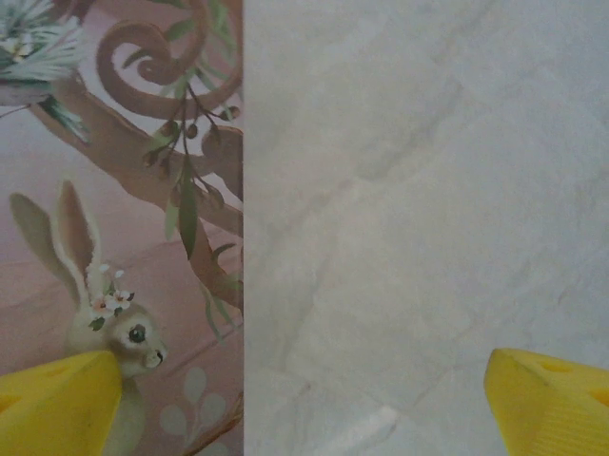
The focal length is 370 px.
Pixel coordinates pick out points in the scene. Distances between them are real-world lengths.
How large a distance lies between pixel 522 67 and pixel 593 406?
0.251m

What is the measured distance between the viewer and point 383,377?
0.203 m

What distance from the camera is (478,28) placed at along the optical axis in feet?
0.792

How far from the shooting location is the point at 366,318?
20.3cm

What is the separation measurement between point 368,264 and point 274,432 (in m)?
0.099

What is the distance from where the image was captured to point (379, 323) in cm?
20.5

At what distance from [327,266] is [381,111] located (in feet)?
0.315

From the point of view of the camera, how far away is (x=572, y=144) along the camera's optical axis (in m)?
0.253

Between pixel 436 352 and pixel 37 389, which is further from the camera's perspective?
pixel 436 352

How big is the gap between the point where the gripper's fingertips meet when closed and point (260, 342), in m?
0.100

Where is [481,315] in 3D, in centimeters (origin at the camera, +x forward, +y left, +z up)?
(22.2, -10.9, -5.2)

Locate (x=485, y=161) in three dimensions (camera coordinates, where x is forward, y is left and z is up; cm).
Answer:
(23.3, -11.7, 4.3)

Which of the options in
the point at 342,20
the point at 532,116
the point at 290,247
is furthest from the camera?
the point at 532,116

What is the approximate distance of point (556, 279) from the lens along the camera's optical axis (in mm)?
239

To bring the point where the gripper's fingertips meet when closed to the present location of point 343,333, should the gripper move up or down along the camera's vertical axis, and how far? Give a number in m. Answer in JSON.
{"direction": "down", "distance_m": 0.021}

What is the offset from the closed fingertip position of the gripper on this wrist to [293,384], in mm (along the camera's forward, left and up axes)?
(98, 4, -44)

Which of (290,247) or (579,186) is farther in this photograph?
(579,186)

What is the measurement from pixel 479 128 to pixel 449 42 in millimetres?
58

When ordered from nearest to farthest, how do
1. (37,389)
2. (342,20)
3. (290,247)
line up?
1. (37,389)
2. (290,247)
3. (342,20)

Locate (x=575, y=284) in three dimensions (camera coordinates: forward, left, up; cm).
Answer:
(24.2, -18.1, -3.6)

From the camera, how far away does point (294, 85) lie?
0.205m

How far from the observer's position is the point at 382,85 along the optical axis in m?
0.219

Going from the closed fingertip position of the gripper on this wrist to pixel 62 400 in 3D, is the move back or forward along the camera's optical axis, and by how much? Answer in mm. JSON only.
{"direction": "back", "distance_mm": 18}

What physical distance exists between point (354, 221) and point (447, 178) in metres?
0.067

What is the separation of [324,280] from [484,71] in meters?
0.173

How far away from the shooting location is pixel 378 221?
0.210 meters

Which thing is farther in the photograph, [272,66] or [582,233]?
[582,233]
